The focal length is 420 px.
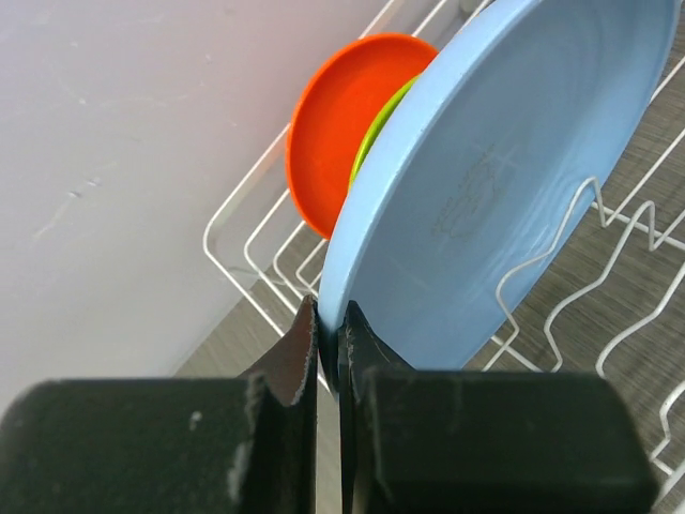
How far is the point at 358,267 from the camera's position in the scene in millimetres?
110

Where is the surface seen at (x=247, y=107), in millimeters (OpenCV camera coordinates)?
(-76, -120, 332)

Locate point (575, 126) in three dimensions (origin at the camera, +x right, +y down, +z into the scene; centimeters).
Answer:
(9.8, -5.6, 17.6)

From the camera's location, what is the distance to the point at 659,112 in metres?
0.29

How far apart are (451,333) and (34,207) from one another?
281mm

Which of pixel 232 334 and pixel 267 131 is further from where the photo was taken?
pixel 232 334

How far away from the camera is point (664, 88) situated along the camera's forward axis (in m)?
0.29

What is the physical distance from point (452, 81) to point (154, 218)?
29.9 centimetres

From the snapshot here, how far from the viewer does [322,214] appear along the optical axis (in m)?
0.30

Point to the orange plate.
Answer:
(343, 118)

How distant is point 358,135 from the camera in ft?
0.95

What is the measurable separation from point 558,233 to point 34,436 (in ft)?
0.72

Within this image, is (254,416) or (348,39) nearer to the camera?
(254,416)

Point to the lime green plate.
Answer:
[377,129]

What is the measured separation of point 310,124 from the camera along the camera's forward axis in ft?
0.88

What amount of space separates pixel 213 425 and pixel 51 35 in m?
0.29

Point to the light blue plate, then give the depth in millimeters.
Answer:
(503, 182), 168 millimeters

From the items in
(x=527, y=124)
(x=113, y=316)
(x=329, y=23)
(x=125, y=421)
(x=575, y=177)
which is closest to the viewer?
(x=125, y=421)

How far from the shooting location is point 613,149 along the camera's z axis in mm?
189

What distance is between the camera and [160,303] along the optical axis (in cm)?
38.8
